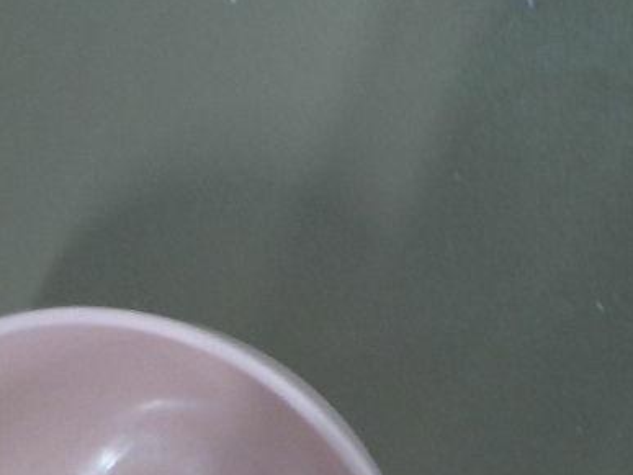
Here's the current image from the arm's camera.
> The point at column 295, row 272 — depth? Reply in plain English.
Looking through the camera, the point at column 295, row 272 is about 226 millimetres away.
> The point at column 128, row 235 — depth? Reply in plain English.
Looking through the camera, the point at column 128, row 235 is about 234 millimetres away.
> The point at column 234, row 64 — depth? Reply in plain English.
Looking through the camera, the point at column 234, row 64 is about 234 millimetres away.
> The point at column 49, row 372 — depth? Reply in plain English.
Looking through the camera, the point at column 49, row 372 is about 193 millimetres away.
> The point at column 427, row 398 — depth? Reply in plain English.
Looking through the camera, the point at column 427, row 398 is about 218 millimetres away.
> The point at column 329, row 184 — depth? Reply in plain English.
Looking through the camera, the point at column 329, row 184 is about 227 millimetres away.
